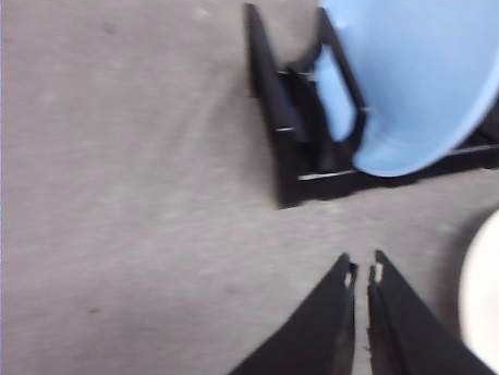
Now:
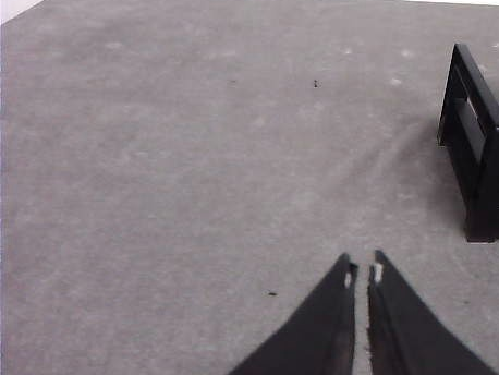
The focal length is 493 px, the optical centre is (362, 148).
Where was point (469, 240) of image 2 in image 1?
[279, 207]
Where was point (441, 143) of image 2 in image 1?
[253, 95]
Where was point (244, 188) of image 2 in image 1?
[45, 192]
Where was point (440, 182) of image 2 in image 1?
[252, 145]
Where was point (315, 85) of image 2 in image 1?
[108, 31]
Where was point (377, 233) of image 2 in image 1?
[193, 220]
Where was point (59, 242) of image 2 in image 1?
out of view
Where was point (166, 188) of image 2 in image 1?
out of view
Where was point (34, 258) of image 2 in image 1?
out of view
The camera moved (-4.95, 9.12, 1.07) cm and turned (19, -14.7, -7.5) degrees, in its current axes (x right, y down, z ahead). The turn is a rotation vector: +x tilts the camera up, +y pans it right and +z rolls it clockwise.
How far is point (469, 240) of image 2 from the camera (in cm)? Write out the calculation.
Same point in image 1: (279, 207)
Lens distortion: small
With the camera's turn undone = (279, 207) rotated by (-19, 14.7, 7.5) degrees = (386, 381)
Shift in y = 381 - 240 = 141 px
Pixels from centre = 381 - 148 = 233 px
Depth = (focal length * move down - pixels from centre * move ahead) / shift = (493 * 9.12 - 233 * 1.07) / 141 = (4496.16 - 249.31) / 141 = 4246.85 / 141 = 30.1 cm
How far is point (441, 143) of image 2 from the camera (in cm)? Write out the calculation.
Same point in image 1: (253, 95)
Lens distortion: small
With the camera's turn undone = (253, 95) rotated by (-19, 14.7, 7.5) degrees = (378, 255)
Shift in y = 255 - 143 = 112 px
Pixels from centre = 255 - 148 = 107 px
Depth = (focal length * move down - pixels from centre * move ahead) / shift = (493 * 9.12 - 107 * 1.07) / 112 = (4496.16 - 114.49) / 112 = 4381.67 / 112 = 39.1 cm
